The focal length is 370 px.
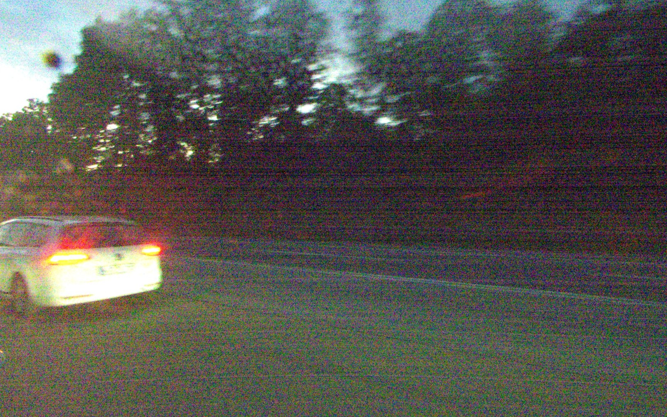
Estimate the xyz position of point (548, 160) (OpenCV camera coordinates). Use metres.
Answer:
(12.38, -2.65, 21.35)

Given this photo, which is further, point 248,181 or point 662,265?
point 248,181

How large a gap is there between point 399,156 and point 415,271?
2587 cm

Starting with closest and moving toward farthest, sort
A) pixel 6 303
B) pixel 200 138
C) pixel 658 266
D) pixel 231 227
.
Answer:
pixel 6 303 → pixel 658 266 → pixel 231 227 → pixel 200 138

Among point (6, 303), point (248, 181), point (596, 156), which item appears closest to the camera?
point (6, 303)

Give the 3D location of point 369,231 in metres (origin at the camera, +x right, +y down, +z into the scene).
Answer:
(1.98, 1.24, 20.22)

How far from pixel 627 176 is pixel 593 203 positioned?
213 centimetres

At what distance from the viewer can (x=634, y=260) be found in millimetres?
12588

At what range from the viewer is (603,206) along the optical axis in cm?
1904

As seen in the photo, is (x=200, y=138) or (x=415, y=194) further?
(x=200, y=138)

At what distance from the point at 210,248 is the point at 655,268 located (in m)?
15.7

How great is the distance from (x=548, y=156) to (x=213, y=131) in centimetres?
3400

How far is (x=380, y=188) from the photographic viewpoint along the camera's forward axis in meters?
26.4

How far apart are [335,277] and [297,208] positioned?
68.4ft

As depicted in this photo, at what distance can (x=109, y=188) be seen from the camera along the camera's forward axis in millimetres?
43504

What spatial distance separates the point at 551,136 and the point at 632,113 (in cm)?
477

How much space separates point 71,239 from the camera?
16.2ft

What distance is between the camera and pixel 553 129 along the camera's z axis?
24.8 metres

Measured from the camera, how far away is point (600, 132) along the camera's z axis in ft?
82.2

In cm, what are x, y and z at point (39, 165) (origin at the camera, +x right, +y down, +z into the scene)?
(-6145, -863, 7717)

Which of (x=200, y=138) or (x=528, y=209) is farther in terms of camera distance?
(x=200, y=138)

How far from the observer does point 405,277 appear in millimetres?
8796

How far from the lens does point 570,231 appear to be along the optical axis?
1598 centimetres
